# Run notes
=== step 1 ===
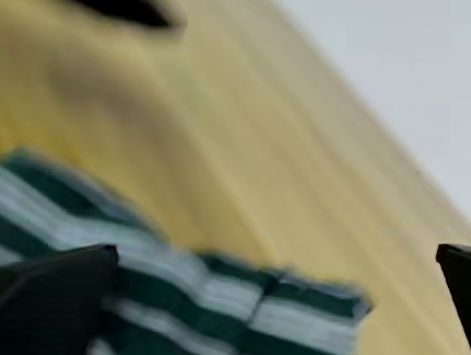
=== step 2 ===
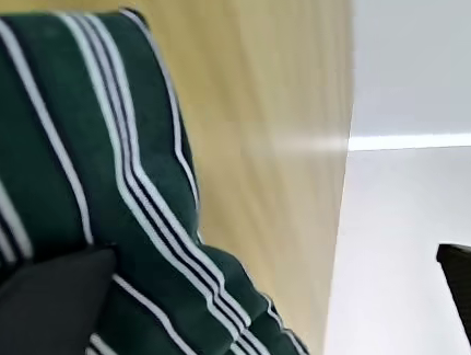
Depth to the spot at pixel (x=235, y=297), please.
About 132mm
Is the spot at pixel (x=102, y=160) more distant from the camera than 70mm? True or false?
True
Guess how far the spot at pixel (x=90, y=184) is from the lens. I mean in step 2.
About 91mm
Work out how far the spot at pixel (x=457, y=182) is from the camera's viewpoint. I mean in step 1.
About 555mm
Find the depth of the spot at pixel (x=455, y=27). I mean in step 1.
About 548mm
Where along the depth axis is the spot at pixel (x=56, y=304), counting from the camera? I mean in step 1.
About 70mm
